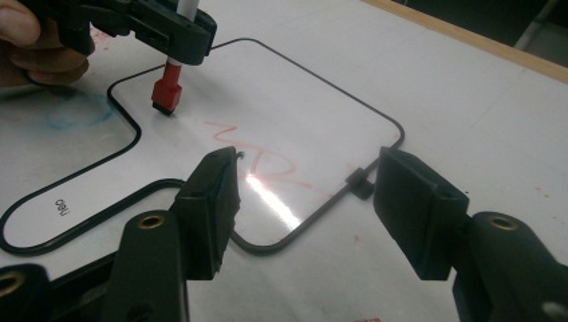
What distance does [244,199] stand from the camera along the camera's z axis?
0.18 metres

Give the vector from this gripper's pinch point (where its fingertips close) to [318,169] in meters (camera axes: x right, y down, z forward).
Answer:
(0.015, 0.000, 0.087)

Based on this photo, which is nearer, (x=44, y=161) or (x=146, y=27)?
(x=146, y=27)

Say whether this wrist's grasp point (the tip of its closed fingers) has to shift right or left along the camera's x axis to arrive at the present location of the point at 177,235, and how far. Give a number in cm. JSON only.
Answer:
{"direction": "left", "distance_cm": 3.2}

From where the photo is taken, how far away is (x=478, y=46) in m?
0.40

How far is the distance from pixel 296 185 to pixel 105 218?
11.4 cm

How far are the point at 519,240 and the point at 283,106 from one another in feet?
0.65

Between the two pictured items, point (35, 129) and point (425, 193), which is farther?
point (35, 129)

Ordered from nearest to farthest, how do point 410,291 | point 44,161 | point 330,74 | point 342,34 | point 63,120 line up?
point 410,291 → point 44,161 → point 63,120 → point 330,74 → point 342,34

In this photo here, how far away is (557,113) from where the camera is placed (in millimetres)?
270

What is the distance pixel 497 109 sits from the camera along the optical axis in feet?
0.88

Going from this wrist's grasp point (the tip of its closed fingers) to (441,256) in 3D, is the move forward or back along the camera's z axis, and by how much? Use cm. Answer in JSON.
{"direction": "back", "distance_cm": 3.6}

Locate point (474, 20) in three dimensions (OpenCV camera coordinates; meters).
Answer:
(0.950, -0.694, 1.434)

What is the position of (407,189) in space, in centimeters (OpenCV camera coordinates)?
(3.6, 0.8, 8.4)

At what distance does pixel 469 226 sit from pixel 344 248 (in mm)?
102

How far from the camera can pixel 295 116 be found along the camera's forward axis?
0.24 meters

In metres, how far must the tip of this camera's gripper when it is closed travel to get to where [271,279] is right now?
0.07

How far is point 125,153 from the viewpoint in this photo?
196 millimetres

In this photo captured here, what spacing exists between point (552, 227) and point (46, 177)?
0.33 m

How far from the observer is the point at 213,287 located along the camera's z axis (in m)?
0.15

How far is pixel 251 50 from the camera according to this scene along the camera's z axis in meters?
0.30

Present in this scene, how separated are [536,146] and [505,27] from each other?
1507 mm

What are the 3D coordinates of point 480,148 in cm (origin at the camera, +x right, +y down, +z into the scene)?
(15.7, -1.0, 23.1)

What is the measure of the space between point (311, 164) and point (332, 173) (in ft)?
0.05

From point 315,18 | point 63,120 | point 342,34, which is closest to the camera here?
point 63,120

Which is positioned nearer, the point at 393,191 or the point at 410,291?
the point at 393,191

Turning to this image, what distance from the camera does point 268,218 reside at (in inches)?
6.76
